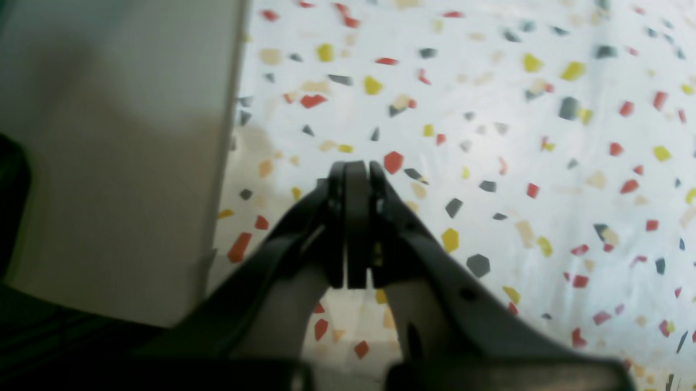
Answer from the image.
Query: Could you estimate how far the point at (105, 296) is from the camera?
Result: About 20.1 centimetres from the camera.
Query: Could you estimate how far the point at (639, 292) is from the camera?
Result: About 17.3 centimetres from the camera.
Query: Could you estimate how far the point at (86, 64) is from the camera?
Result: About 20.8 centimetres from the camera.
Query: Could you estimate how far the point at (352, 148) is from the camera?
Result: About 18.8 centimetres from the camera.
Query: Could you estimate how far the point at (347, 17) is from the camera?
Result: About 18.9 centimetres from the camera.
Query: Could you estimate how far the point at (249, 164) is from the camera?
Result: About 18.7 centimetres from the camera.
